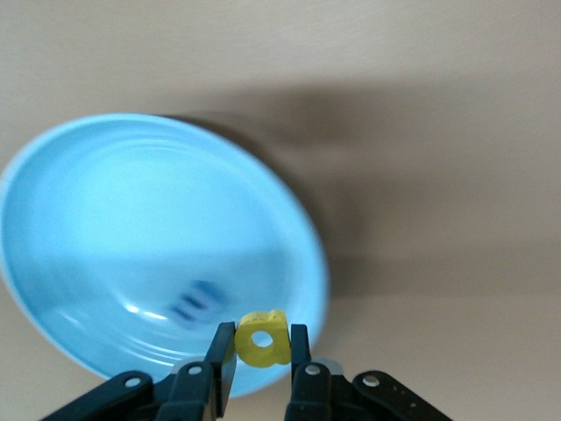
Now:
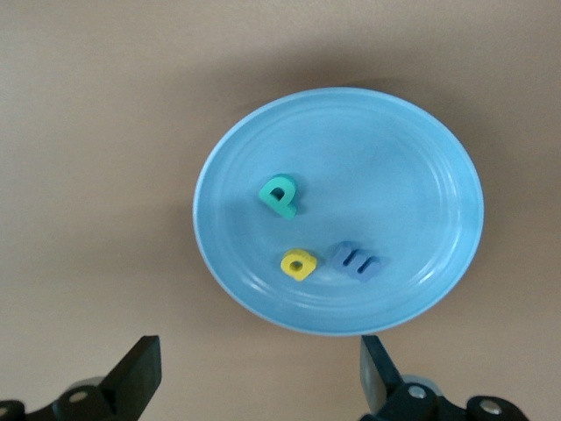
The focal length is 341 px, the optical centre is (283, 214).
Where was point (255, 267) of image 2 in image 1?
[84, 309]
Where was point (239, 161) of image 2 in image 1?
[56, 187]
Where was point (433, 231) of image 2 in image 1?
[279, 294]
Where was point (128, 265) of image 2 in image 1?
out of view
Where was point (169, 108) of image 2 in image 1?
out of view
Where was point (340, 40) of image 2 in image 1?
[168, 65]
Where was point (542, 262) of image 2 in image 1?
[405, 340]
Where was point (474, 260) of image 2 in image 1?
[333, 330]
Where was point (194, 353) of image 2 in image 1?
[29, 401]
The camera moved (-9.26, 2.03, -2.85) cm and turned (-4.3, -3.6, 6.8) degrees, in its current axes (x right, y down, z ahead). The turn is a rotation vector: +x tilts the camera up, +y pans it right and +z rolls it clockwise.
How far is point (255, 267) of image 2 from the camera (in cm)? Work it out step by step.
In image 1: (84, 309)
Lens distortion: small
With the camera's turn undone = (84, 309) rotated by (4.3, 3.6, -6.8) degrees = (126, 300)
Parallax in x = 126 - 255 = -129 px
Pixels from centre = 126 - 283 = -157 px
Depth = (focal length × move right - pixels from centre × move ahead) / parallax = (341 × (-9.26) - (-157) × (-2.85)) / (-129) = (-3157.66 - 447.45) / (-129) = -3605.11 / (-129) = 27.9 cm
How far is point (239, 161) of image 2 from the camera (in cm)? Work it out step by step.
In image 1: (56, 187)
Lens distortion: small
With the camera's turn undone = (56, 187) rotated by (4.3, 3.6, -6.8) degrees = (82, 188)
Parallax in x = 82 - 239 = -157 px
Pixels from centre = 82 - 283 = -201 px
Depth = (focal length × move right - pixels from centre × move ahead) / parallax = (341 × (-9.26) - (-201) × (-2.85)) / (-157) = (-3157.66 - 572.85) / (-157) = -3730.51 / (-157) = 23.8 cm
